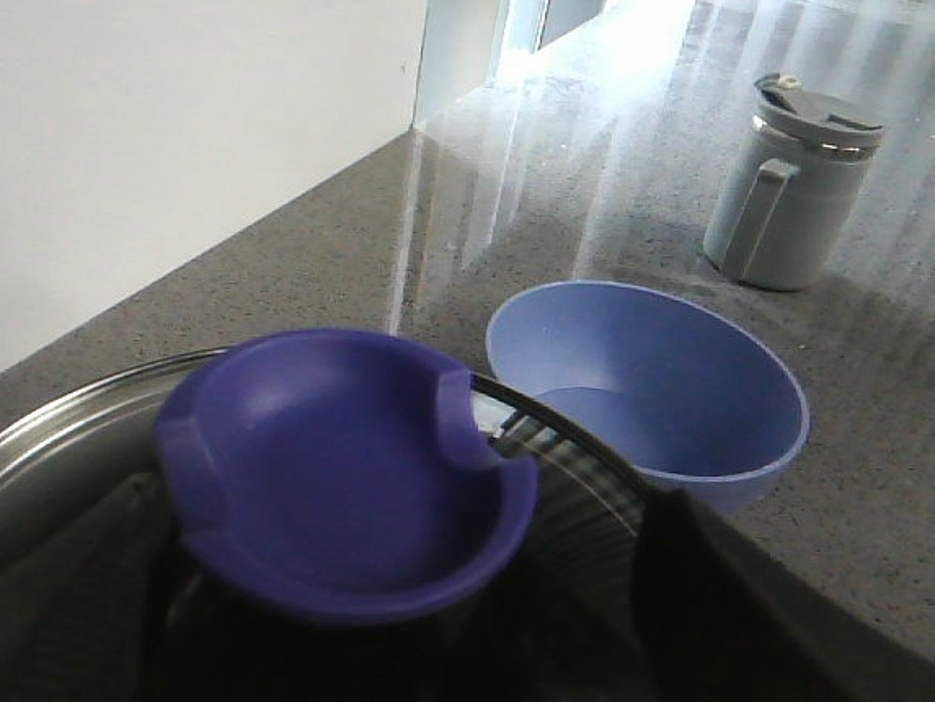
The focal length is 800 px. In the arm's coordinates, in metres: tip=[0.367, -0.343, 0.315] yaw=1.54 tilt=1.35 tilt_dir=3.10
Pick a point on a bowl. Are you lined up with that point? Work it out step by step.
Bowl: pixel (341, 490)
Spot straight below the gripper: (407, 564)
Error right in the picture ~ -0.010 m
Error up in the picture ~ 0.014 m
Picture right, in the arm's axes = (cos(yaw), sin(yaw)) = (cos(1.54), sin(1.54)) = (0.031, 1.000)
Picture up, in the arm's axes = (-sin(yaw), cos(yaw)) = (-1.000, 0.031)
Move = error right * picture right + error up * picture up = -0.010 * (0.031, 1.000) + 0.014 * (-1.000, 0.031) = (-0.014, -0.010) m
Target = tip + move = (0.367, -0.343) + (-0.014, -0.010) = (0.353, -0.353) m
Distance to move = sqrt((-0.014)**2 + (-0.010)**2) = 0.017 m
Lined up (within 0.02 m)? 0.017 < 0.02, so yes
